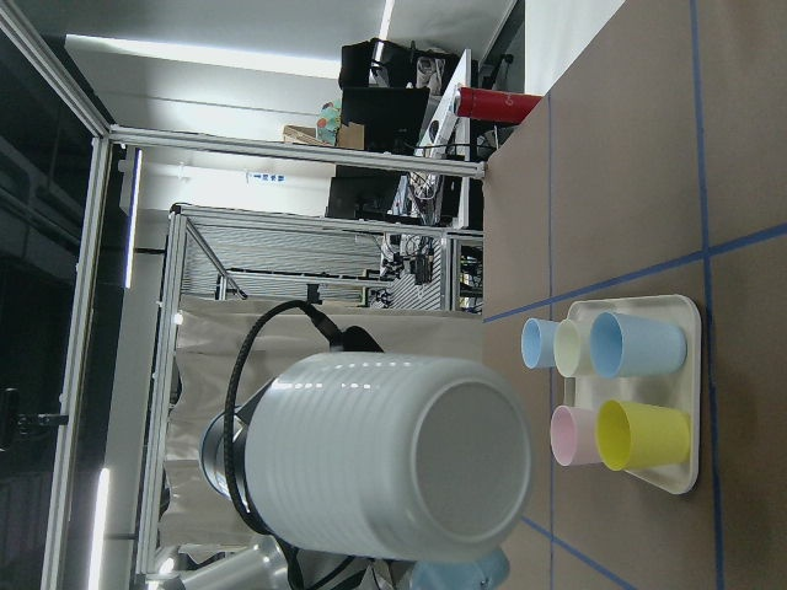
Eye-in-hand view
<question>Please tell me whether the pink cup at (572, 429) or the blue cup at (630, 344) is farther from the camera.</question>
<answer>the pink cup</answer>
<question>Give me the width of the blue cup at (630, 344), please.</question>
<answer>6.5 centimetres</answer>
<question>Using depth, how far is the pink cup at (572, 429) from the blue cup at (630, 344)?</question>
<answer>17.8 centimetres</answer>
